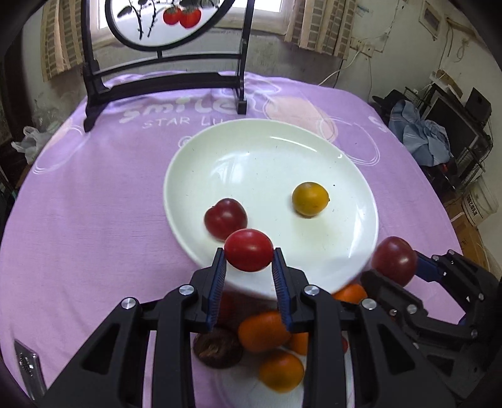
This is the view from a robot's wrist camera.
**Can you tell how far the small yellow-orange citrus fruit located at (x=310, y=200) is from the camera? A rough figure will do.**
~20 cm

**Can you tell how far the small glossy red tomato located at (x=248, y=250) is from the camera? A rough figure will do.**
~11 cm

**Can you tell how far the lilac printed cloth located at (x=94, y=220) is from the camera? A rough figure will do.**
~18 cm

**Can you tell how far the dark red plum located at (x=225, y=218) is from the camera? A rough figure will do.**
~17 cm

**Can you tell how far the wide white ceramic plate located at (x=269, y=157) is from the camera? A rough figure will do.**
~27 cm

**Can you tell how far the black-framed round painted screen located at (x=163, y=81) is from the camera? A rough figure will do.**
~32 cm

